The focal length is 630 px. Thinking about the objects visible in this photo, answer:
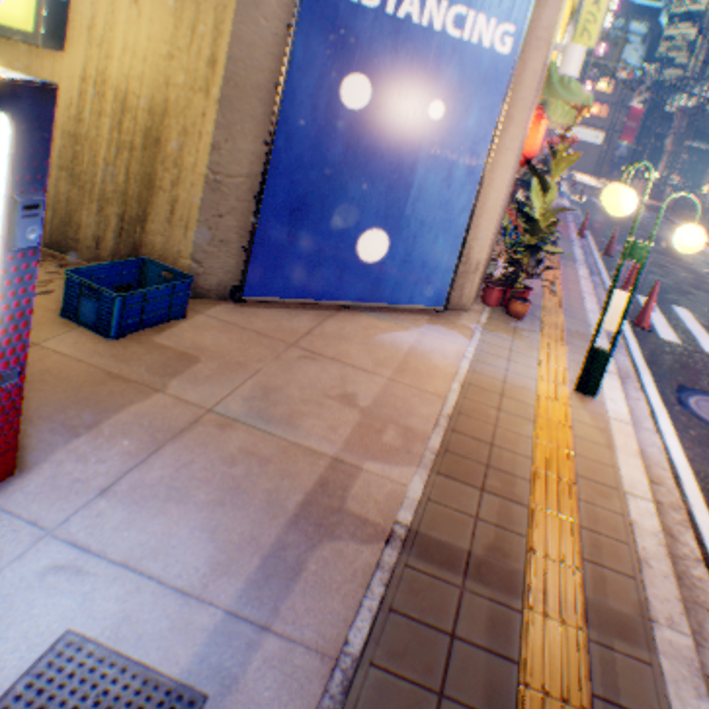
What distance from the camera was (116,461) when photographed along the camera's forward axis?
387 cm

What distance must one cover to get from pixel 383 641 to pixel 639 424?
4595 mm

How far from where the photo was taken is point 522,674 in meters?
3.14

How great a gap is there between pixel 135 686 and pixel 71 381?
2.43 meters

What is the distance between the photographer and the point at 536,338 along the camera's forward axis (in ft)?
25.9

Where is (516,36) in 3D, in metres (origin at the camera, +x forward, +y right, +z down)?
(6.44, 1.81, -3.55)

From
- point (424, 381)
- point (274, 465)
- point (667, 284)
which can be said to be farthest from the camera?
point (667, 284)

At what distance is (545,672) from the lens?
3.16m

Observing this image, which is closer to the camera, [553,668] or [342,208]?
[553,668]

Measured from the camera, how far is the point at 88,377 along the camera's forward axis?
4.63 m

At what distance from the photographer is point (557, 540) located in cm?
415

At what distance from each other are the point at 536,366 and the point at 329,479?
142 inches

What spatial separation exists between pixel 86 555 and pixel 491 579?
6.93 feet

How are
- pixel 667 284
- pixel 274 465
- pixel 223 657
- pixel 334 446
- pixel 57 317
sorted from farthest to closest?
pixel 667 284 > pixel 57 317 > pixel 334 446 > pixel 274 465 > pixel 223 657

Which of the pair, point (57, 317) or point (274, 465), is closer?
point (274, 465)

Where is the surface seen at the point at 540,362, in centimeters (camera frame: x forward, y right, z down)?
(710, 212, 5)

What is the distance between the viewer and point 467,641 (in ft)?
10.7

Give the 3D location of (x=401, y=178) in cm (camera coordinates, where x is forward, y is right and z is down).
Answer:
(664, 52, -195)

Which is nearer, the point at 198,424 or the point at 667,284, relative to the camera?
the point at 198,424

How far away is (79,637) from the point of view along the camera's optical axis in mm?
2816

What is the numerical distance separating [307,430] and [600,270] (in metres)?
12.2

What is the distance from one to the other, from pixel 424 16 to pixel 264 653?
565cm

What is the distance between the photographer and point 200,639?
115 inches
